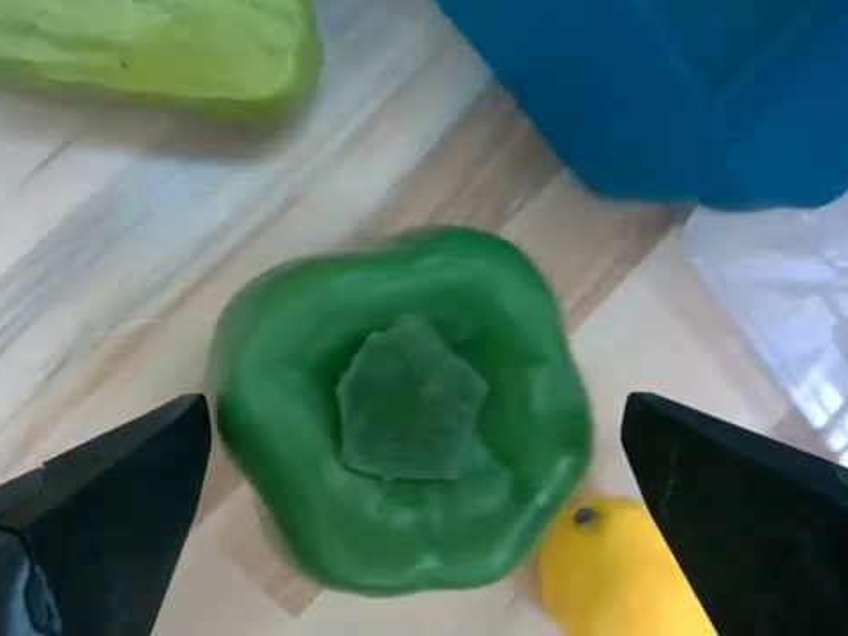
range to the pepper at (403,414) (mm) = 92
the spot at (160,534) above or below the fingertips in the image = below
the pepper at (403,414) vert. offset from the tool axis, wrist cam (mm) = 10 up
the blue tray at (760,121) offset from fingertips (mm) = 116 to the right, then 55 up, then 95 forward
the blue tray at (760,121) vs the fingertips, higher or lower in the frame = higher
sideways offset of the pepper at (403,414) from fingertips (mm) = 4 to the left
